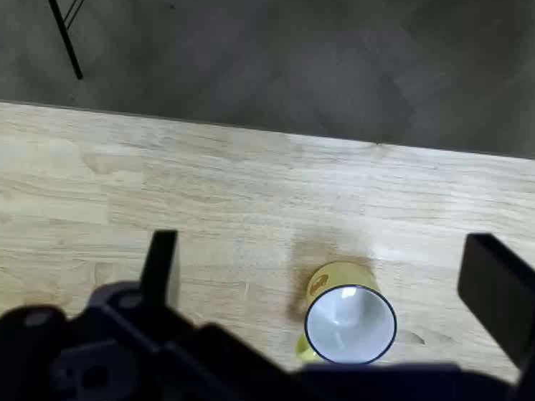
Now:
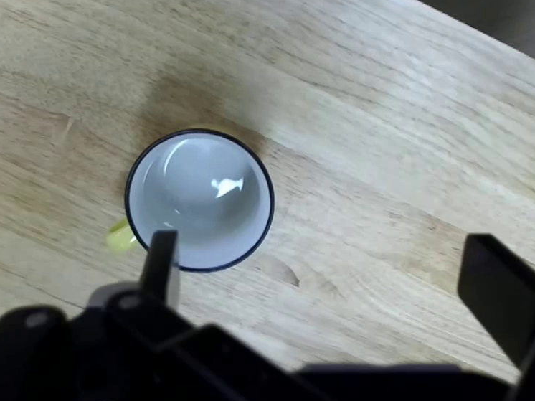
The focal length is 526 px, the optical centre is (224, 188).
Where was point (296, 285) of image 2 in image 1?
[423, 343]
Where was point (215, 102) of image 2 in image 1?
[333, 247]
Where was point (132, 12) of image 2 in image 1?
[266, 211]
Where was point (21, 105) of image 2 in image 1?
[215, 283]
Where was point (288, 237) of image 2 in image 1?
[407, 315]
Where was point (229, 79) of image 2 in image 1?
[338, 232]
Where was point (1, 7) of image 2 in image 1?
[189, 232]
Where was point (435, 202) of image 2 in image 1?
hidden
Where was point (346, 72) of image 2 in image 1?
[411, 205]
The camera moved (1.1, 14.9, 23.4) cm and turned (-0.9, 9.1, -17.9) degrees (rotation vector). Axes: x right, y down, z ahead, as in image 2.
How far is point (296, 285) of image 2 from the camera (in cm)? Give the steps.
In image 1: (423, 343)
Lens distortion: small
Corrected for the turn = (423, 343) rotated by (0.9, -9.1, 17.9) degrees = (280, 367)
Disparity in y = 367 - 285 = 82 px
Pixels from centre = 367 - 188 = 179 px
Depth = (focal length × move down - pixels from centre × move ahead) / disparity = (526 × 14.9 - 179 × 23.4) / 82 = (7837.4 - 4188.6) / 82 = 3648.8 / 82 = 44.5 cm
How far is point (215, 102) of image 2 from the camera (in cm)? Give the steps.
In image 1: (333, 247)
Lens distortion: small
Corrected for the turn = (333, 247) rotated by (0.9, -9.1, 17.9) degrees = (228, 255)
Disparity in y = 255 - 102 = 153 px
Pixels from centre = 255 - 188 = 67 px
Depth = (focal length × move down - pixels from centre × move ahead) / disparity = (526 × 14.9 - 67 × 23.4) / 153 = (7837.4 - 1567.8) / 153 = 6269.6 / 153 = 41.0 cm
